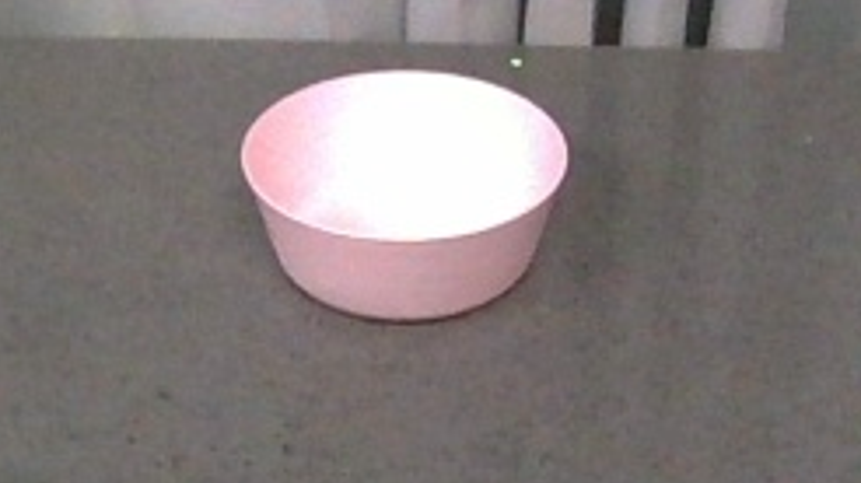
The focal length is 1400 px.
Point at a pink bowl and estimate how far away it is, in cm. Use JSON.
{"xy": [400, 183], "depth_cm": 56.9}
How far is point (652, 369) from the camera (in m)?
0.486
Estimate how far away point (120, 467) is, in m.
0.445
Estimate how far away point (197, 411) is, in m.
0.467
